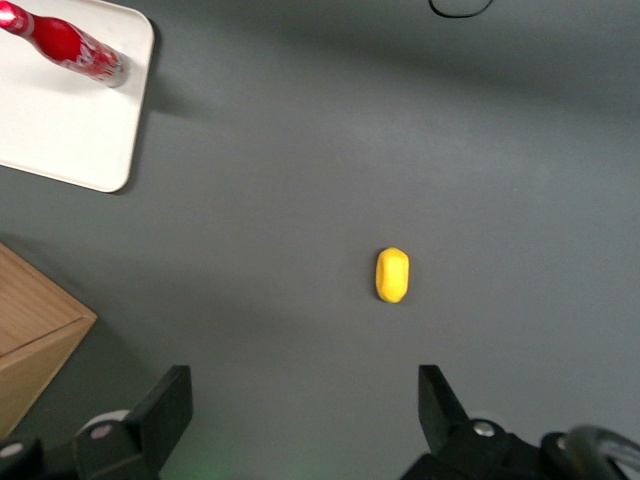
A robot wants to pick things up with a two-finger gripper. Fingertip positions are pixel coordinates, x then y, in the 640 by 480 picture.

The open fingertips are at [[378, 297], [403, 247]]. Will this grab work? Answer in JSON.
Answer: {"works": true}

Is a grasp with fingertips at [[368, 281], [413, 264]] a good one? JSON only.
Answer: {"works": true}

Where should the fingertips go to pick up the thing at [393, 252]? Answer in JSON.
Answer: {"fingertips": [[369, 272], [412, 273]]}

